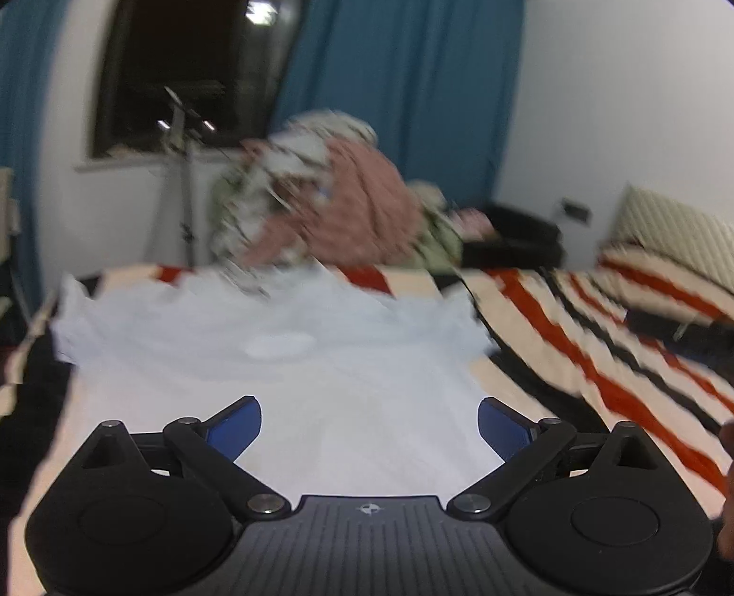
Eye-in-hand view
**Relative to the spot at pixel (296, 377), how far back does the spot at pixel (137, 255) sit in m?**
1.05 m.

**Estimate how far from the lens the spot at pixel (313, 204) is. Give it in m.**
1.29 m.

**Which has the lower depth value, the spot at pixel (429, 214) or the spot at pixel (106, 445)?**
The spot at pixel (106, 445).

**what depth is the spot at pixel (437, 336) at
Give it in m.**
0.62 m.

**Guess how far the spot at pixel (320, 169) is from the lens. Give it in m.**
1.24 m.

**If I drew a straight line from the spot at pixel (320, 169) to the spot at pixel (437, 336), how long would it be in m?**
0.89 m.

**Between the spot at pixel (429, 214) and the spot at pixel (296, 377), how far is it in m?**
1.25 m.

